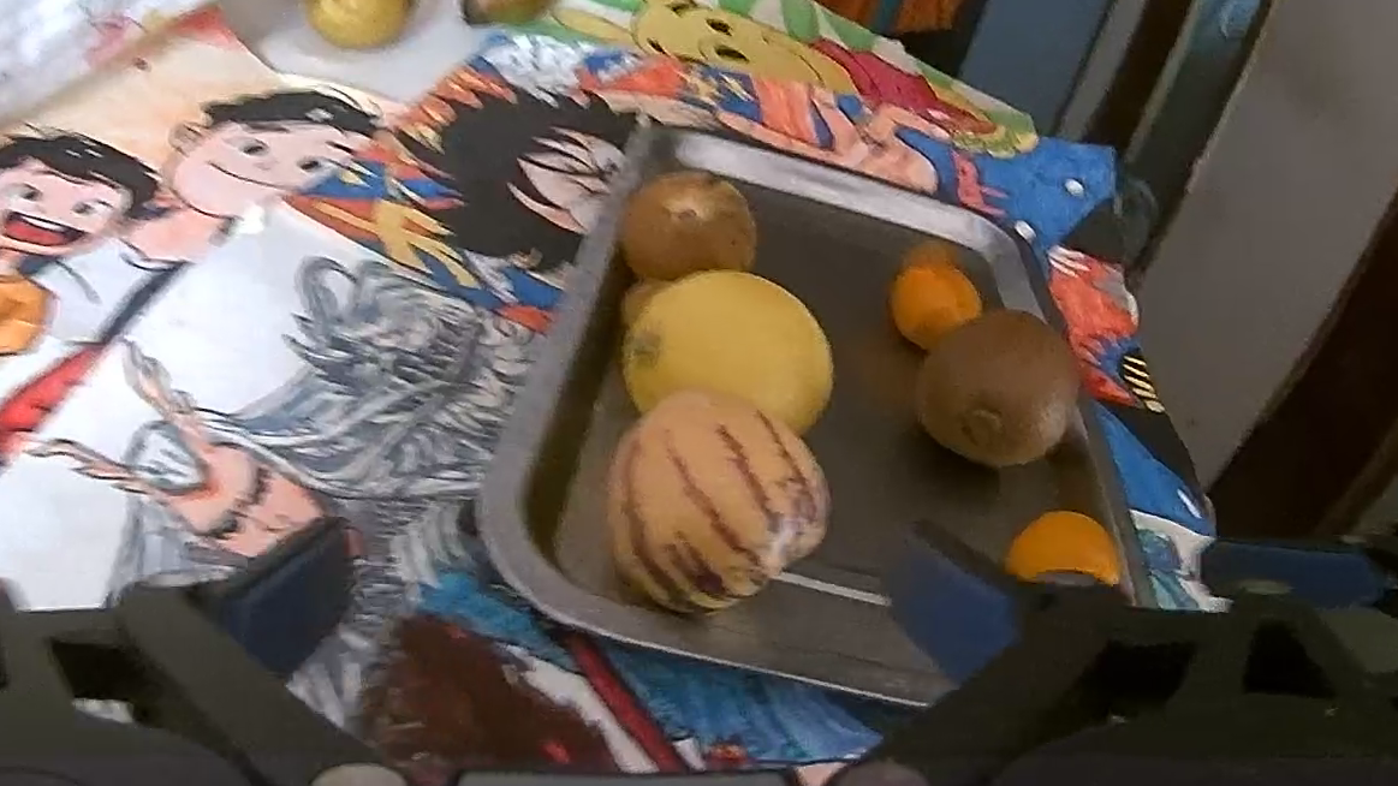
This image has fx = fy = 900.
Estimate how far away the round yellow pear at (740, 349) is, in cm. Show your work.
Physical size ≈ 5.9 cm
Opposite edges: (629, 333), (831, 362)
Size in pixels = sqrt((831 - 629)^2 + (362 - 333)^2) = 204 px
Distance from the camera = focal length * physical size / size in pixels = 900 * 5.9 / 204 = 26.0 cm
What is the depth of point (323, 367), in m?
0.246
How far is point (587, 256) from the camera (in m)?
0.323
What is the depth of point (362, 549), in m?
0.206
